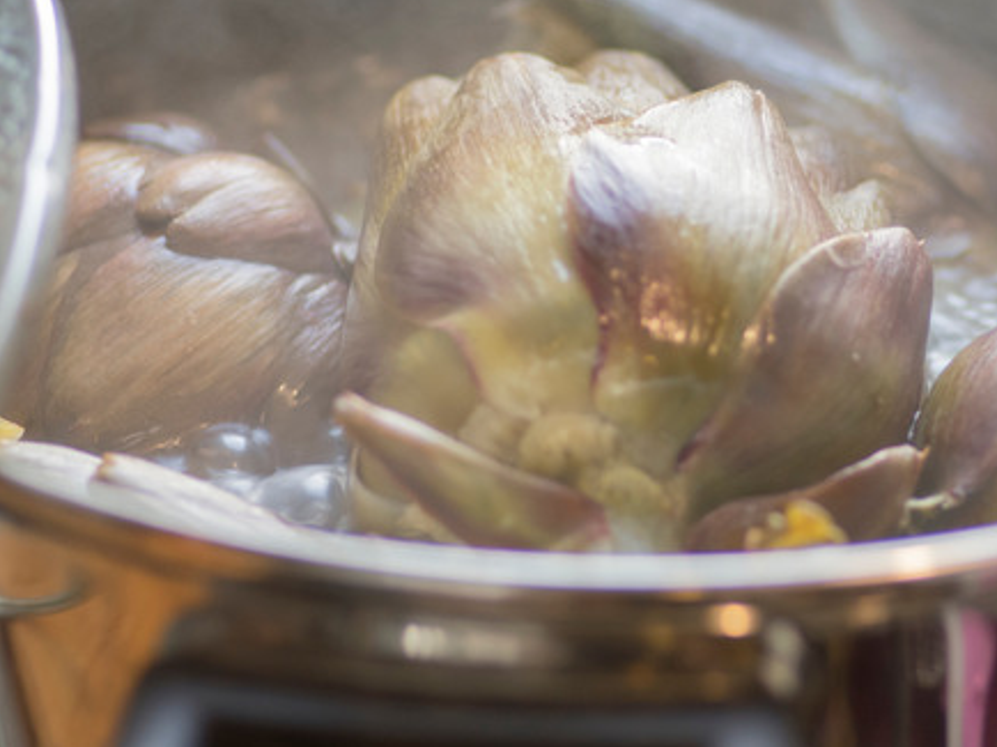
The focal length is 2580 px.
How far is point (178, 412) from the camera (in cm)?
43.2
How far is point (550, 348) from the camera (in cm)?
38.1
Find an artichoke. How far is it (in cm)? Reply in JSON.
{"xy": [625, 320], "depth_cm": 37.4}
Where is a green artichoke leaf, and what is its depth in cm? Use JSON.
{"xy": [683, 249], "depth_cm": 37.4}
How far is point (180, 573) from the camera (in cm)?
30.7
